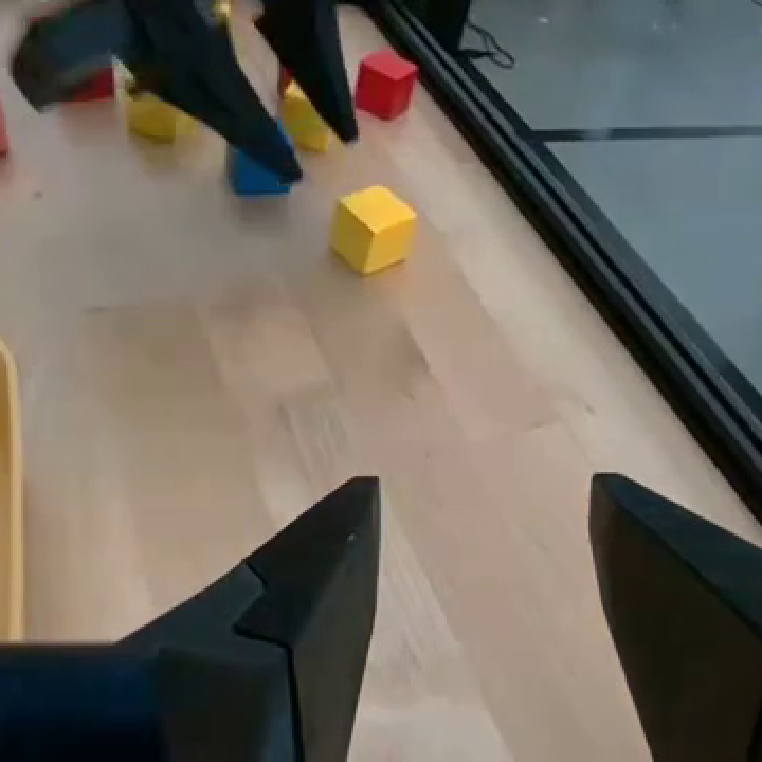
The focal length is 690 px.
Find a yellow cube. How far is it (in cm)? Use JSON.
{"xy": [373, 221], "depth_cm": 33.9}
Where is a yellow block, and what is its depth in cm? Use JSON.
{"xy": [155, 119], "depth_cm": 38.2}
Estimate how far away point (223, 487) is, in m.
0.261
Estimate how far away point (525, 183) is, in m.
0.417
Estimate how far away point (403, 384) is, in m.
0.314
